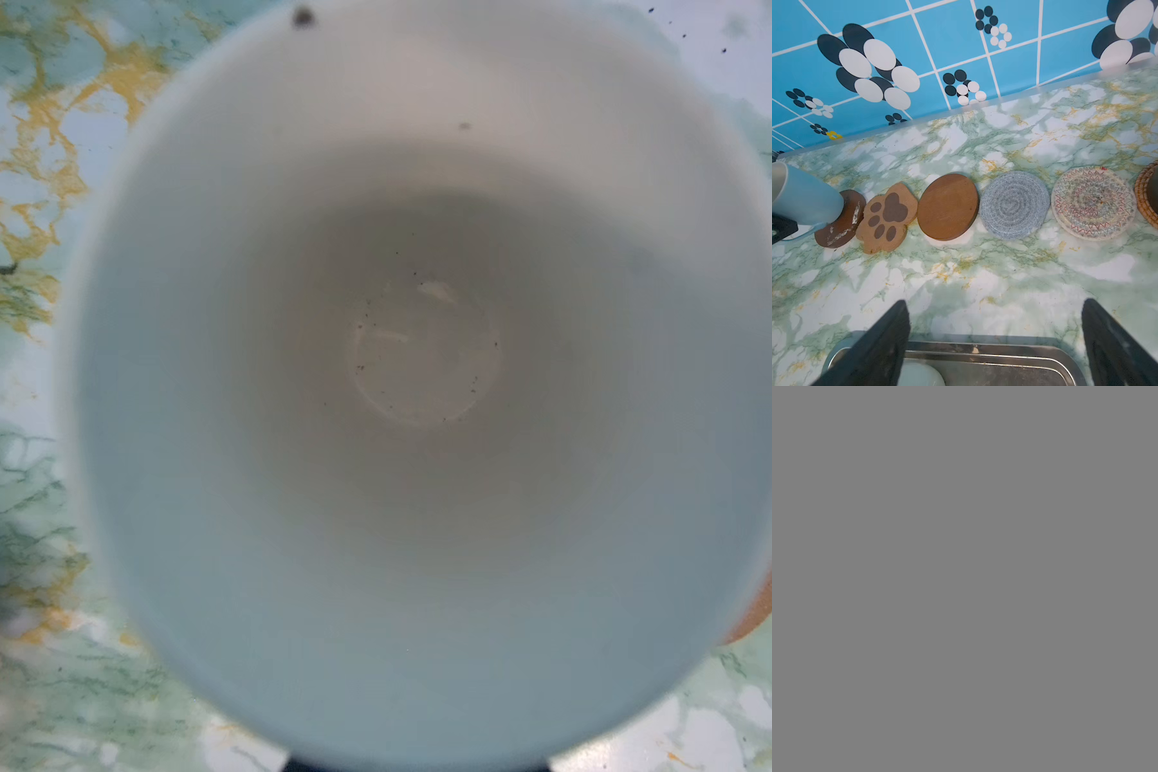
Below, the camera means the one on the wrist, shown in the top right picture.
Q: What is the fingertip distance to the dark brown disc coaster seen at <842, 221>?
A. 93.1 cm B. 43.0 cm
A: B. 43.0 cm
